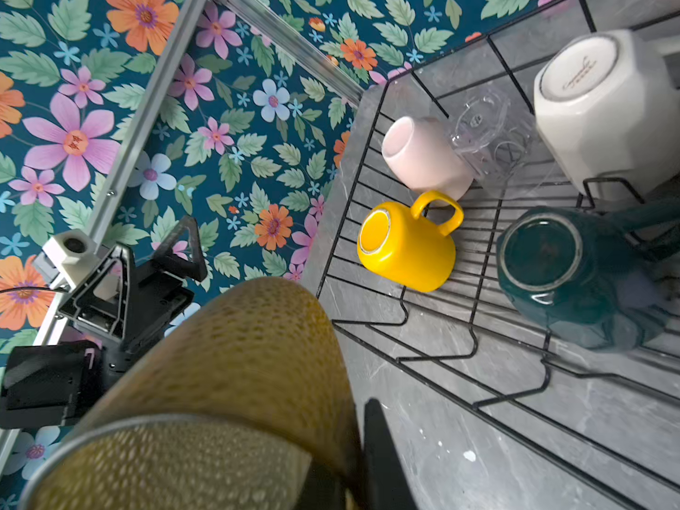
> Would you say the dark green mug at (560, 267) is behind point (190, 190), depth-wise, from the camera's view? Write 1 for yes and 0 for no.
0
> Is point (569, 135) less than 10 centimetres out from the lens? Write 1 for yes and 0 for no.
0
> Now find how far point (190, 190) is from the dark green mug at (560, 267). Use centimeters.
roughly 65.8 centimetres
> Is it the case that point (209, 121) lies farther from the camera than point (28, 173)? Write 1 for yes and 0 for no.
1
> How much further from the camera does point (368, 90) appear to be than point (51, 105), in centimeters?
roughly 22.1 centimetres
